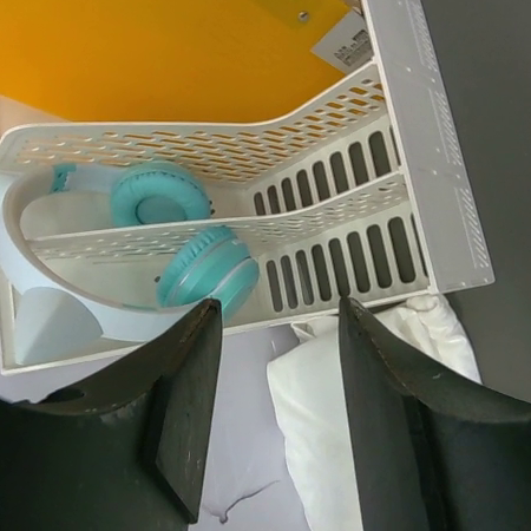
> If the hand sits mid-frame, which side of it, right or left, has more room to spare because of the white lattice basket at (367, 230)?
left
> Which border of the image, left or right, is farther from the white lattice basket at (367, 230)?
left
